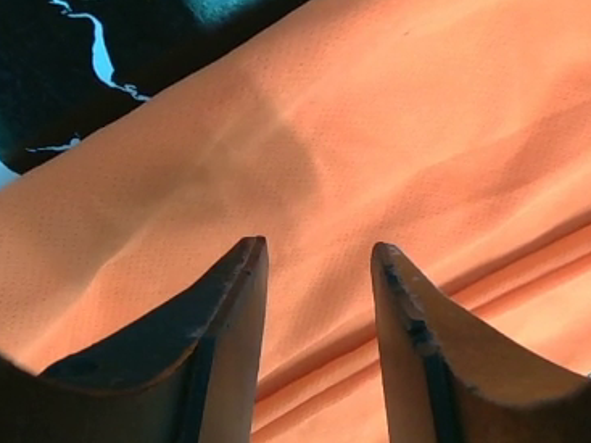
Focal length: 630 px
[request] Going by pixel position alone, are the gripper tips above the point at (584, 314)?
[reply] Yes.
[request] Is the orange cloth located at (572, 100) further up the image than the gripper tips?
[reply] Yes.
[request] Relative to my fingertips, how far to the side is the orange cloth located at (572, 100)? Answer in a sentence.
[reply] The lateral offset of the orange cloth from the gripper fingertips is 7.4 cm to the right.
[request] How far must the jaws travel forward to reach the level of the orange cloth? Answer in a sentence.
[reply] The forward offset of the orange cloth from the gripper's fingertips along the tool axis is 5.4 cm.
